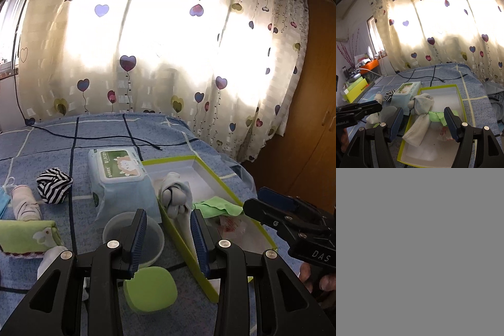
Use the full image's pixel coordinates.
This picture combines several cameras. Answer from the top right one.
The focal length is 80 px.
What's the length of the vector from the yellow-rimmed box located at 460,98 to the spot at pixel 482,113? ~0.094 m
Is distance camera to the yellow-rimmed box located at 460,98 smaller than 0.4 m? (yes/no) yes
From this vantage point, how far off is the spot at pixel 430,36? ~0.522 m
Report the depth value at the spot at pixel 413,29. ~0.504 m
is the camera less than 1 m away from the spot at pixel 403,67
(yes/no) yes
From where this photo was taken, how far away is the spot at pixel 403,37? ~0.538 m
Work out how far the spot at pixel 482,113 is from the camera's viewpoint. ~0.175 m
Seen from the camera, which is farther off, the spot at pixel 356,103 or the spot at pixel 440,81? the spot at pixel 440,81
